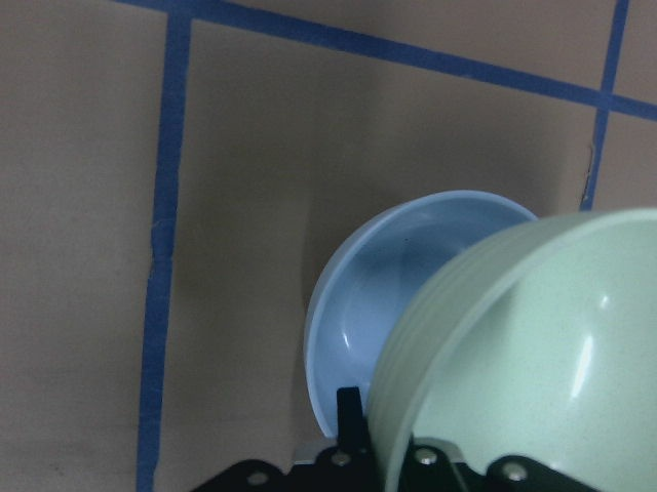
Q1. Next: depth of the spot at <210, 461> minus depth of the spot at <538, 425>.
Options: 7cm | 4cm
A1. 7cm

Q2. From this vantage point, how far off is the spot at <140, 31>?
Options: 20cm | 30cm
A2. 20cm

Q3. So how far away from us is the spot at <41, 354> in this picture?
Options: 21cm | 10cm | 44cm
A3. 21cm

Q4. For this image, determine the depth of the spot at <203, 276>.
Options: 22cm | 14cm | 58cm | 36cm
A4. 22cm

Q5. What is the distance between the camera and the spot at <279, 125>?
Options: 22cm | 15cm | 33cm
A5. 22cm

Q6. I'd like the distance from the camera to the spot at <169, 253>.
Options: 22cm | 6cm | 12cm
A6. 22cm

